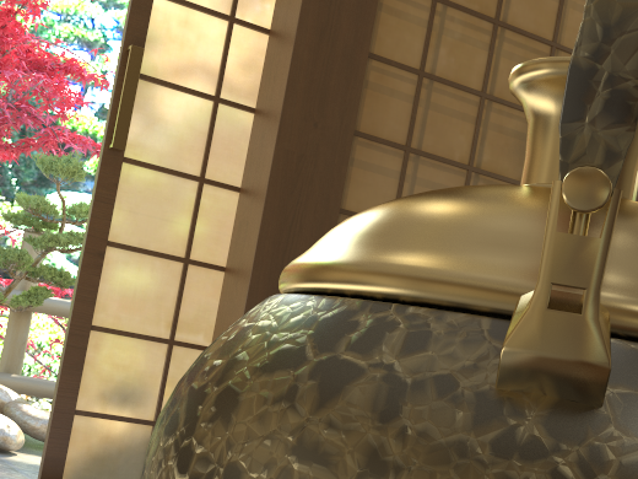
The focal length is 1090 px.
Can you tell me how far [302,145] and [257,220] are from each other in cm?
26

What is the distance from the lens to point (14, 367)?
18.3 ft

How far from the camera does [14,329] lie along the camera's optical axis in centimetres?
557

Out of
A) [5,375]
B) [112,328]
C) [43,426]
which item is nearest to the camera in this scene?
[112,328]

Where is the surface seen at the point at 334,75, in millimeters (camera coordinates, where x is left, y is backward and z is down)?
(-45, -3318, -488)

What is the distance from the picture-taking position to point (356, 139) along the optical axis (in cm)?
346

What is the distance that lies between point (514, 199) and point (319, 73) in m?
3.11

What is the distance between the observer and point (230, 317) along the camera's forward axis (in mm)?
3233

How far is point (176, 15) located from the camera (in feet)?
10.8

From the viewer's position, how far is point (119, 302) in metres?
3.19

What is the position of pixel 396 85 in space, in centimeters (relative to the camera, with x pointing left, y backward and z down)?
(-25, -354, -49)

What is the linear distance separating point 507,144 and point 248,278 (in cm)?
111

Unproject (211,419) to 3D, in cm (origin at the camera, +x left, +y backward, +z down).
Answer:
(2, -20, 3)

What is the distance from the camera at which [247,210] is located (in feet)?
10.8

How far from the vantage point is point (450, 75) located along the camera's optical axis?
3.64m

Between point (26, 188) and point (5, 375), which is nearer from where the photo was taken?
point (5, 375)

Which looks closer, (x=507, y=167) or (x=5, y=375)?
(x=507, y=167)

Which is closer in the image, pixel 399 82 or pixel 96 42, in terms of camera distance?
pixel 399 82

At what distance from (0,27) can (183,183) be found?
3604 mm

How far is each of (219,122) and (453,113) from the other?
31.7 inches

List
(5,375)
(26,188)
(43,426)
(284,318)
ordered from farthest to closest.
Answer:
1. (26,188)
2. (5,375)
3. (43,426)
4. (284,318)

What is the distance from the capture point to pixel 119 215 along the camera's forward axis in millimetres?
3192

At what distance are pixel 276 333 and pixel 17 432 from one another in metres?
4.47
